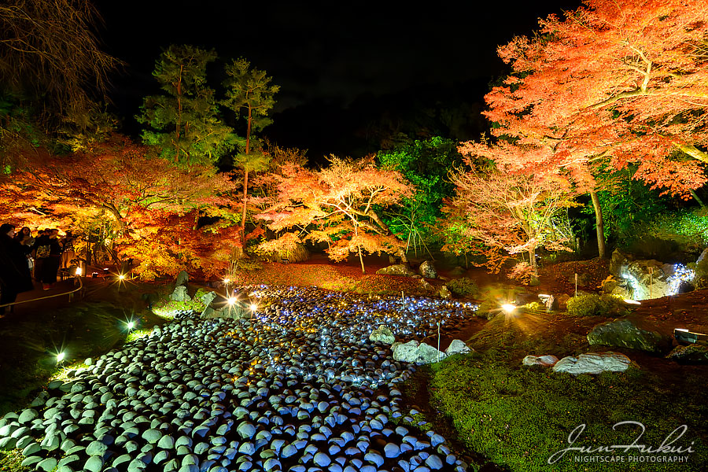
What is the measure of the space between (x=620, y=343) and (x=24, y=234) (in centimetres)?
1035

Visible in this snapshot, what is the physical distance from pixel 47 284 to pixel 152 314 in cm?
230

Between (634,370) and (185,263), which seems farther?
(185,263)

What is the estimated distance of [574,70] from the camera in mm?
6113

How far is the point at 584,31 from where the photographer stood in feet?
19.9

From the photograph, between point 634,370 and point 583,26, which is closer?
point 634,370

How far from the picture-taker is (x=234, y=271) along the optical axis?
12820 mm

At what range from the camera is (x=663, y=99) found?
5582 millimetres

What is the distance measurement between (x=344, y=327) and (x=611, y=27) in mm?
7310

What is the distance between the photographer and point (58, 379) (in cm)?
472

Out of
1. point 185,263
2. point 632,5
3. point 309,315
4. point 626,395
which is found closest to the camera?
point 626,395

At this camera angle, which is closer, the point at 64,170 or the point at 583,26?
the point at 583,26

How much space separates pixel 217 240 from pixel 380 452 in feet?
31.8

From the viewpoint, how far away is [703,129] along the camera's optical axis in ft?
21.3

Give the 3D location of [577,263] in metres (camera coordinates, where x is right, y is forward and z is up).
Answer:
(8.21, 11.91, -1.03)

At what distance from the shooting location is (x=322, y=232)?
42.1 feet

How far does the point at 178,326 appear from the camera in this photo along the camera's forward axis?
7.15 metres

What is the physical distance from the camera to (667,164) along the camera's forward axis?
22.9 feet

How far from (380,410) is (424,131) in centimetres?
2167

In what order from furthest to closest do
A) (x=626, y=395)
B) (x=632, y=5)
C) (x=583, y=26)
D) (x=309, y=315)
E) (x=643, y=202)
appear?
(x=643, y=202) → (x=309, y=315) → (x=583, y=26) → (x=632, y=5) → (x=626, y=395)

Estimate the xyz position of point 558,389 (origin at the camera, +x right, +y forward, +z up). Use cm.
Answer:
(224, 354, -168)

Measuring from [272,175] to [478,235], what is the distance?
881 centimetres

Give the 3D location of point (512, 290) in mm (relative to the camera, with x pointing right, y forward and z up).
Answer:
(4396, 8977, -1516)
